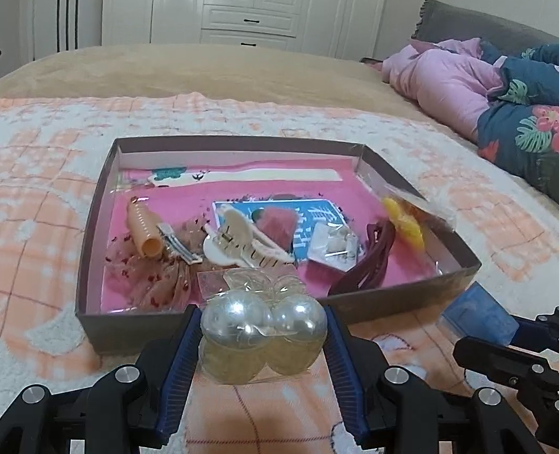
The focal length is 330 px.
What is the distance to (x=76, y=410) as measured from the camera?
60 mm

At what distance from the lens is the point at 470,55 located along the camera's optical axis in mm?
1287

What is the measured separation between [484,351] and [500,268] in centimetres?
21.6

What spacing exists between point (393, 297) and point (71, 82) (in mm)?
810

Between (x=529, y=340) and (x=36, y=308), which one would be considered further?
(x=36, y=308)

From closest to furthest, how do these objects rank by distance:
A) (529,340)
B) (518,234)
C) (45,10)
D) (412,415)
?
(412,415) < (529,340) < (518,234) < (45,10)

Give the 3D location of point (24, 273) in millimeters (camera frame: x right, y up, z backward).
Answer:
(-188, -33, -184)

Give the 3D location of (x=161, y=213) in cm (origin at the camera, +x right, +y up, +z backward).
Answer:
(-10.3, 1.2, -27.1)

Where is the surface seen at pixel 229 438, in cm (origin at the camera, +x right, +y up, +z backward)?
(-2.4, -10.6, -13.6)

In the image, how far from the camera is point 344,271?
0.770ft

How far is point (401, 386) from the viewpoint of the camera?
0.236ft

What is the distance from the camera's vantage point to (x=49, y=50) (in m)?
2.157

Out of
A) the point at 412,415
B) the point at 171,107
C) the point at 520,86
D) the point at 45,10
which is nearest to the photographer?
the point at 412,415

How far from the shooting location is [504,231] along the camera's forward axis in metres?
0.369

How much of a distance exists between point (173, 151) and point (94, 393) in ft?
0.986

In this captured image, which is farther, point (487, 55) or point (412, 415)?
point (487, 55)

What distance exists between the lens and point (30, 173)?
0.931ft

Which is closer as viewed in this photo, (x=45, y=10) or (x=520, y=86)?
(x=520, y=86)

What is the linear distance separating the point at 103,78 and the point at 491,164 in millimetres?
970

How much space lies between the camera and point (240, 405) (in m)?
0.154

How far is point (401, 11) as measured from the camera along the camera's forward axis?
2187mm

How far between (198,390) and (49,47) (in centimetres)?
340.0
